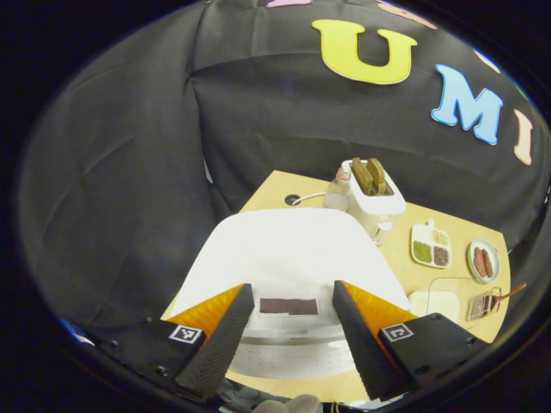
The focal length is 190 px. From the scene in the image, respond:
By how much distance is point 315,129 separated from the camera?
62.2cm

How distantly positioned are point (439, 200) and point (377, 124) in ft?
1.702

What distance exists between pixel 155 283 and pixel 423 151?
1398mm

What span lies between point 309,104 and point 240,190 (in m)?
0.617

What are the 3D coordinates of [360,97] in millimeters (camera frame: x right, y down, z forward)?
(281, -433, 476)

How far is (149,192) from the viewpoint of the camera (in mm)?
630

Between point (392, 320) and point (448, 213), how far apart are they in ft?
3.241

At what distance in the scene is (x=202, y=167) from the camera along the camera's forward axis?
836 mm

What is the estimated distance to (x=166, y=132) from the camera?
60.4 centimetres

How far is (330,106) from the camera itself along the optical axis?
21.26 inches

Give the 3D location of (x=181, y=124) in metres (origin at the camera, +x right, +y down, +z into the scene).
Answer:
(-0.415, -0.400, 0.648)

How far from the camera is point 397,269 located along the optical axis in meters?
0.405

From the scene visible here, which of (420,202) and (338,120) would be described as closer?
(338,120)

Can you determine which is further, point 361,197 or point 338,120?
point 338,120

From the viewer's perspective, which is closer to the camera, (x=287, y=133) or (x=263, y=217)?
(x=263, y=217)

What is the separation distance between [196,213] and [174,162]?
320 mm

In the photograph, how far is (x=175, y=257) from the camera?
0.820 meters

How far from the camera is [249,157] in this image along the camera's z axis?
0.804m

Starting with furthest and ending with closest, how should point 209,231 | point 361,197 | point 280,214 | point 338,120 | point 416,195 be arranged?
point 209,231 → point 416,195 → point 338,120 → point 361,197 → point 280,214

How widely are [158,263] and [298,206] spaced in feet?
2.420

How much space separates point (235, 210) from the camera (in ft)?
3.663

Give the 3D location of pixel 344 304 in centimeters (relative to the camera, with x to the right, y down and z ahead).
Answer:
(5.2, 8.6, 11.5)

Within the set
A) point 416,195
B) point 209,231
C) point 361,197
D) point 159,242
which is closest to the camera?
point 361,197
